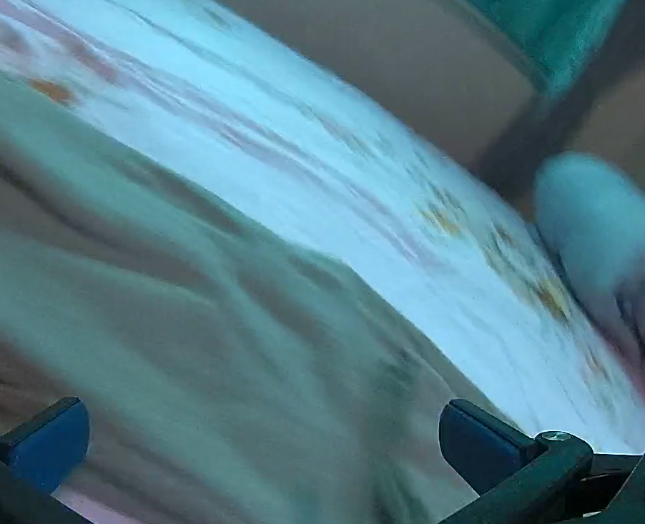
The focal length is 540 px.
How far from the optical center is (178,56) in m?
0.54

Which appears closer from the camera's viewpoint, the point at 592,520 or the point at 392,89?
the point at 592,520

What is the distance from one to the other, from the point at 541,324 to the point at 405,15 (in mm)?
1229

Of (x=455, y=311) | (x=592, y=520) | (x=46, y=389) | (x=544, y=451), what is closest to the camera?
(x=592, y=520)

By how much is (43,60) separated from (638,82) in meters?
1.99

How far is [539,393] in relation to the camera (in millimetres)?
473

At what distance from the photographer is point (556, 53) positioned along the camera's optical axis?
5.601 feet

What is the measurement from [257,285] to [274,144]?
10.19 inches

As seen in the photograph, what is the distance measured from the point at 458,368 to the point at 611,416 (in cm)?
36.3

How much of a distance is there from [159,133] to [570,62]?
1.72m

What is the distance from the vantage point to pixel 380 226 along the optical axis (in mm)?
515

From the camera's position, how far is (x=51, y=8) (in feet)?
1.43

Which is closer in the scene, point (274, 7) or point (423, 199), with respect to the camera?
point (423, 199)

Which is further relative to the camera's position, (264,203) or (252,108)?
(252,108)

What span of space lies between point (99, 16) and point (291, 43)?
3.733 feet

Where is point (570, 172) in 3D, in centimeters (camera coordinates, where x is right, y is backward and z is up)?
(64.3, -127.2, 23.1)

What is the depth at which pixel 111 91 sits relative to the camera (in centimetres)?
38.2

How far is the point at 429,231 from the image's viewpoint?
2.026 ft

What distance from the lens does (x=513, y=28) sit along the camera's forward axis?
5.612 feet

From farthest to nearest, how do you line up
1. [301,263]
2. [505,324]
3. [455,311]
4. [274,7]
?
[274,7] > [505,324] > [455,311] > [301,263]

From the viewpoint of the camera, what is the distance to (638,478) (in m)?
0.08

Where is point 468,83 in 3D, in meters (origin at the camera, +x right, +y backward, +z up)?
(0.493, -1.681, 0.593)

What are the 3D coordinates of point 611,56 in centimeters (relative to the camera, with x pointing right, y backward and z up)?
(100.2, -155.2, 70.1)
